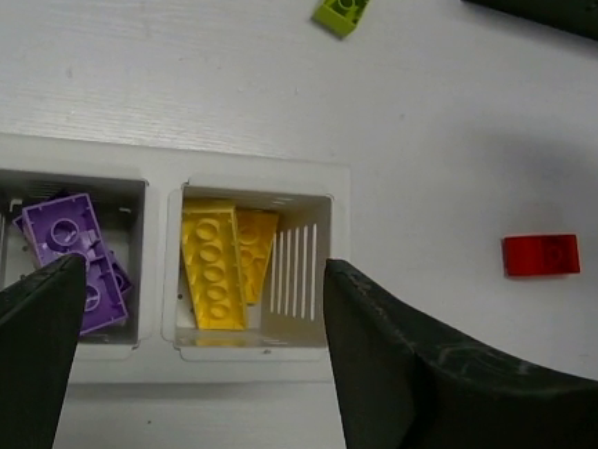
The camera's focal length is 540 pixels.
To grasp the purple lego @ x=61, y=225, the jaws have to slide left.
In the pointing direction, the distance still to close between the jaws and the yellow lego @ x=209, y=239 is 3.7 inches.
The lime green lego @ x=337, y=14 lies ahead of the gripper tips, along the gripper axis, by 11.3 inches.
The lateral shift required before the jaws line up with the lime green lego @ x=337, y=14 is 3.5 inches to the right.
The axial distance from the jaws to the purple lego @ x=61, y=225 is 3.0 inches.
